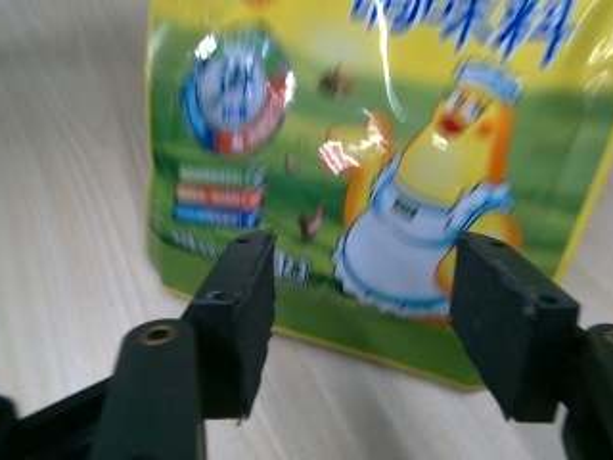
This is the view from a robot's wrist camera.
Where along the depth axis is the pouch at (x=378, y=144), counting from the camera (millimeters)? 128
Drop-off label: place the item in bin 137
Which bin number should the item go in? Bin 137
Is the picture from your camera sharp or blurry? It is somewhat blurry, with a few bright glare spots.
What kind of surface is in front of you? It is a pale surface with a light wood-grain look.
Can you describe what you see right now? I see a shiny yellow and green packet with a cartoon bird in a white apron on it, lying between two black gripper fingers.
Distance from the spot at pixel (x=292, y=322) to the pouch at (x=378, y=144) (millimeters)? 69
